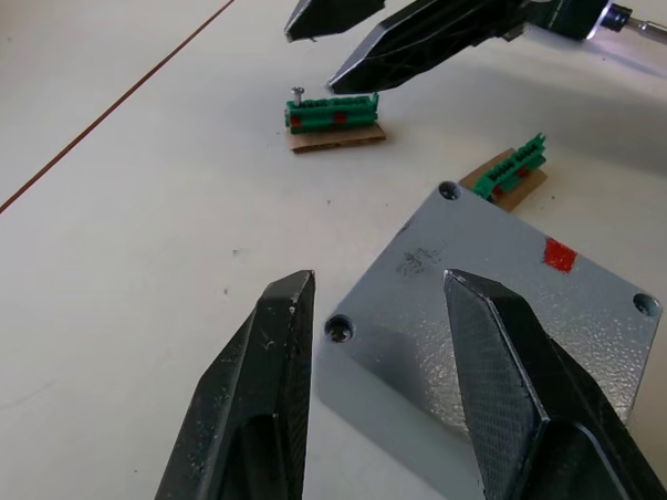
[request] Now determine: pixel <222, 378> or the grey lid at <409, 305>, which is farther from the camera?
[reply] The grey lid at <409, 305>
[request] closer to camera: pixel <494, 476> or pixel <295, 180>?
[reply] Pixel <494, 476>
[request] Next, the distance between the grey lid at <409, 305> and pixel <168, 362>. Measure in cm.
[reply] 9.3 cm
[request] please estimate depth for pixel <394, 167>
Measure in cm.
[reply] 22.6 cm
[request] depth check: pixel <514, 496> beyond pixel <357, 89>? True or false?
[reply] False
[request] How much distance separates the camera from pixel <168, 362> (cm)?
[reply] 15.9 cm
